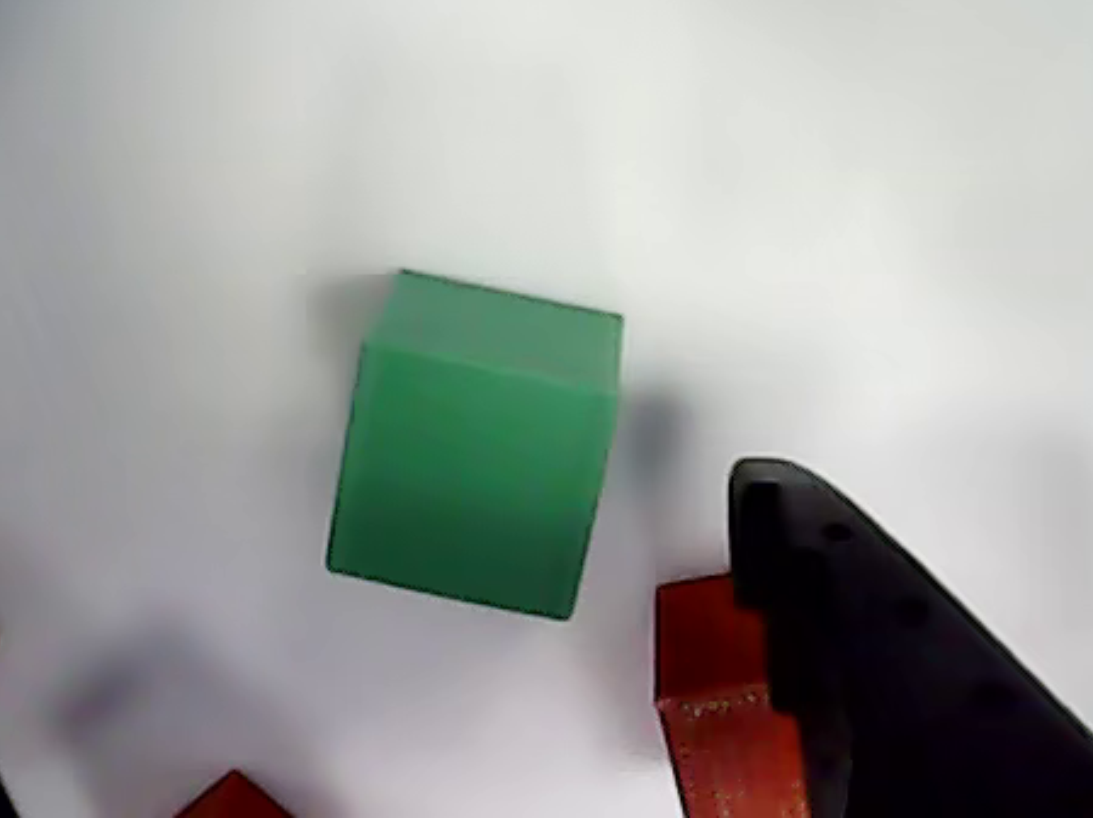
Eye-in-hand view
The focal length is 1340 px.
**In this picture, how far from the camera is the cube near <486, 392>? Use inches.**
4.0 in or so.

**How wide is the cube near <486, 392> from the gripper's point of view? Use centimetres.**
Around 2.0 cm across.

